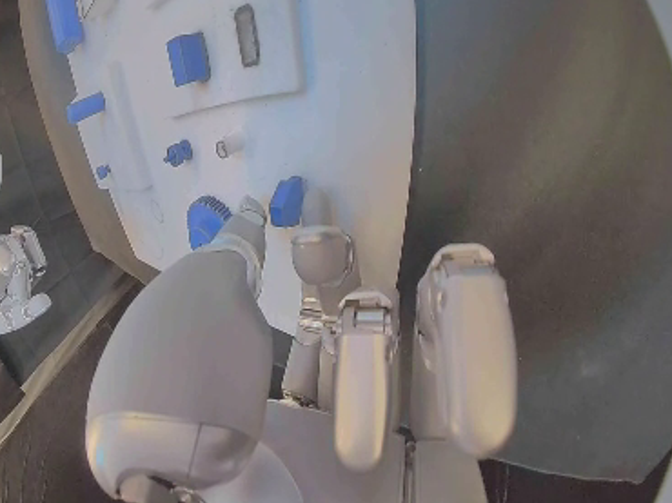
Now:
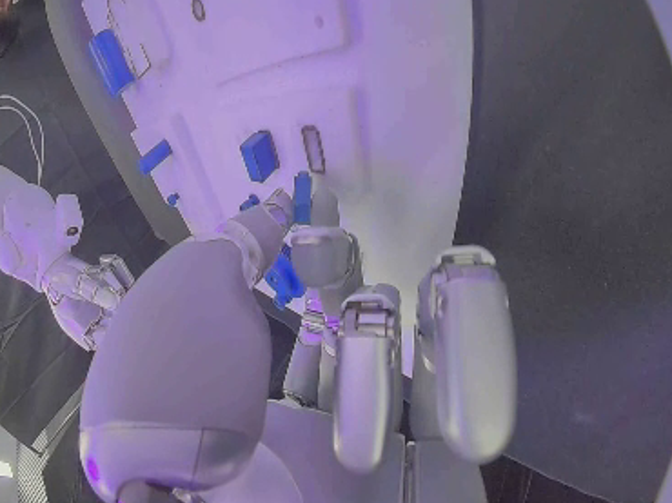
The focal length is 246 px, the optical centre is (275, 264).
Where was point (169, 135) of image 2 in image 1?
[105, 85]
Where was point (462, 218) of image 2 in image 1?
[421, 85]
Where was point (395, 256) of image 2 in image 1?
[344, 168]
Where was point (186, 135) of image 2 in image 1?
[120, 81]
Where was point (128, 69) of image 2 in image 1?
[77, 19]
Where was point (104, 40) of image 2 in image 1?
out of view
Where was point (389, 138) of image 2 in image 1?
[328, 3]
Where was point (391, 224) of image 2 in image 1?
[336, 117]
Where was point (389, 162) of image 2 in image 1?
[330, 32]
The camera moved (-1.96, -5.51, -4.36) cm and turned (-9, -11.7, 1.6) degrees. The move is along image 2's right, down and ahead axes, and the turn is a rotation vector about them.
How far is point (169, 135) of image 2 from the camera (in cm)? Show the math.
Match in image 1: (105, 85)
Lens distortion: too large to triangulate
Depth ≈ 23.2 cm
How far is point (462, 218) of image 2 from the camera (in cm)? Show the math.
Match in image 1: (421, 85)
Lens distortion: too large to triangulate
Depth ≈ 10.2 cm
